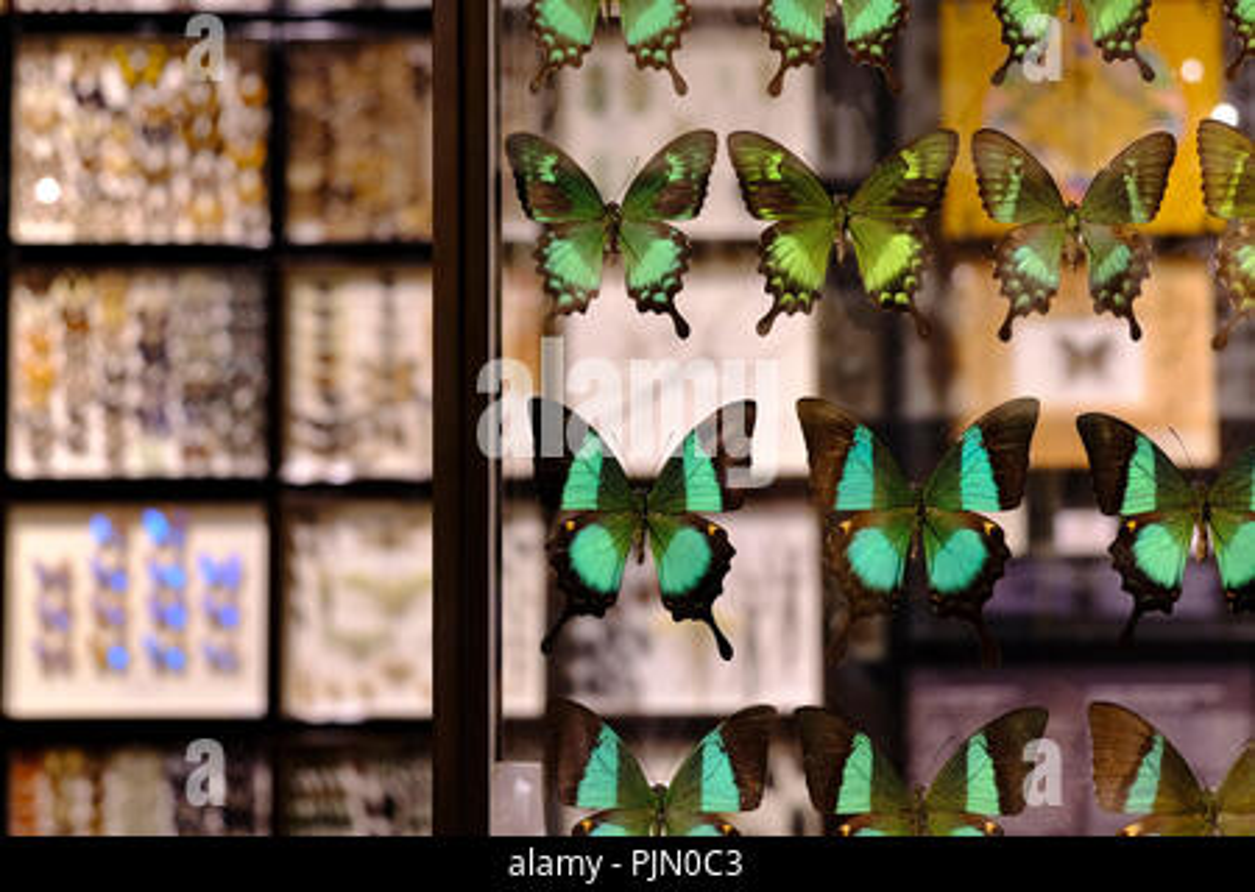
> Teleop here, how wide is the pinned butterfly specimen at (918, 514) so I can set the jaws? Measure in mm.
107mm
